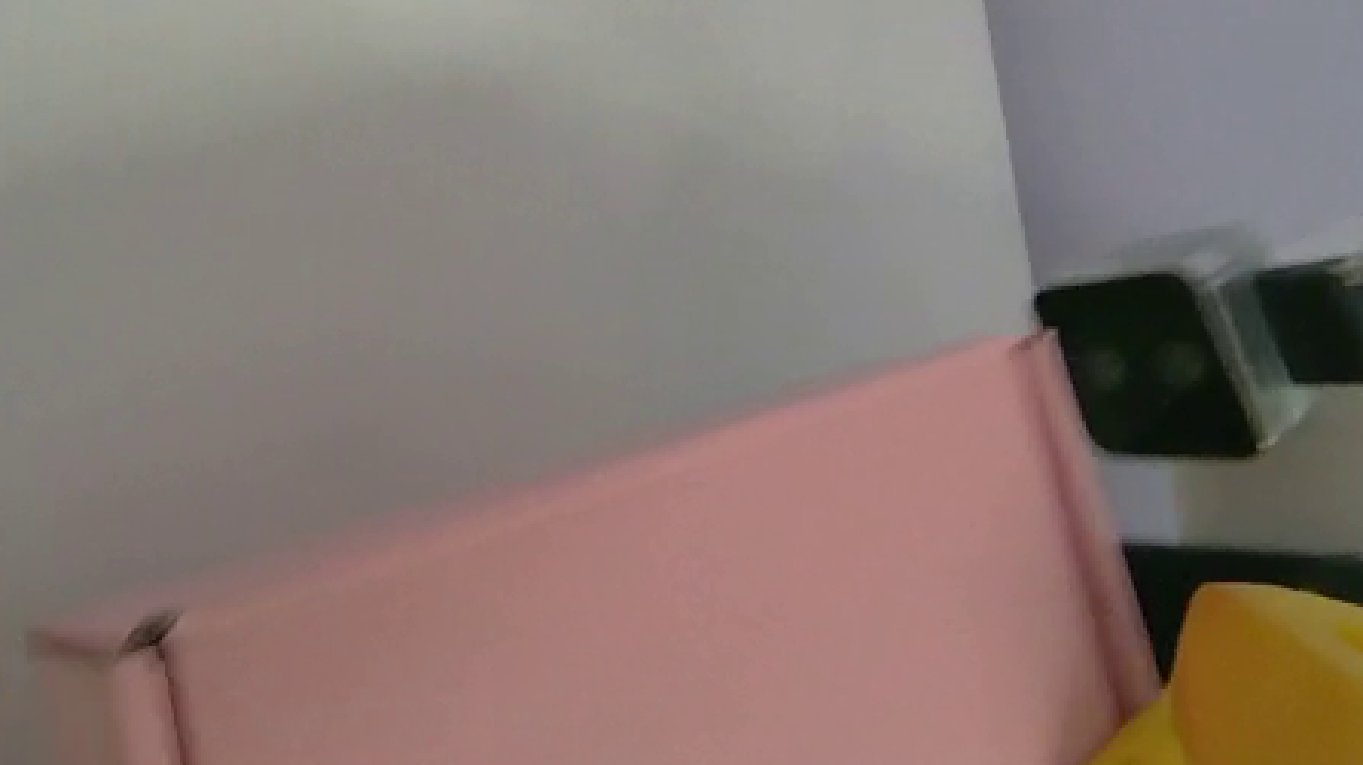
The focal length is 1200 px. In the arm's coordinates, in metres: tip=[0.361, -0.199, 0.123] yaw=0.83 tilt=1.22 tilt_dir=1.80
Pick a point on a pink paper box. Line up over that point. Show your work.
Pink paper box: pixel (763, 684)
Where the gripper would land: (270, 668)
Gap right in the picture ≈ 0.062 m
Gap up in the picture ≈ 0.001 m
Picture right, in the arm's axes = (cos(yaw), sin(yaw)) = (cos(0.83), sin(0.83)) = (0.675, 0.738)
Picture up, in the arm's axes = (-sin(yaw), cos(yaw)) = (-0.738, 0.675)
Move = gap right × picture right + gap up × picture up = 0.062 × (0.675, 0.738) + 0.001 × (-0.738, 0.675) = (0.041, 0.046) m
Target = tip + move = (0.361, -0.199) + (0.041, 0.046) = (0.402, -0.153) m
Distance to move = √(0.041² + 0.046²) = 0.062 m
Lined up to begin with (within 0.02 m)? 0.062 ≥ 0.02, so no
